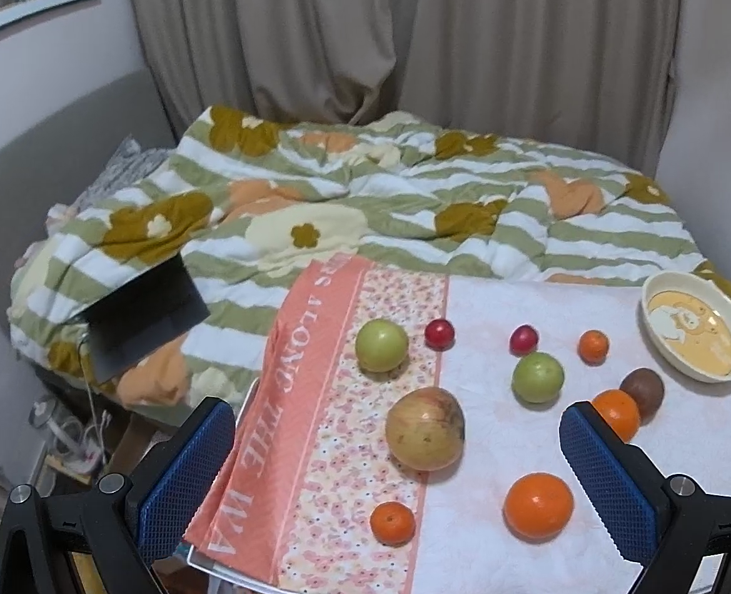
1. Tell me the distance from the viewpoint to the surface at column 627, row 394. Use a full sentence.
The estimated depth of the surface at column 627, row 394 from the camera is 30.2 cm.
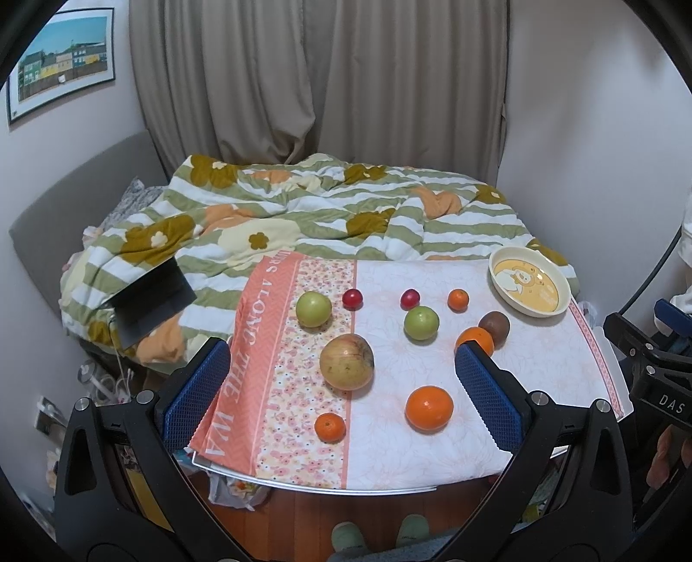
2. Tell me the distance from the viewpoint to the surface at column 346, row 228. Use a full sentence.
The estimated depth of the surface at column 346, row 228 from the camera is 90.8 cm.
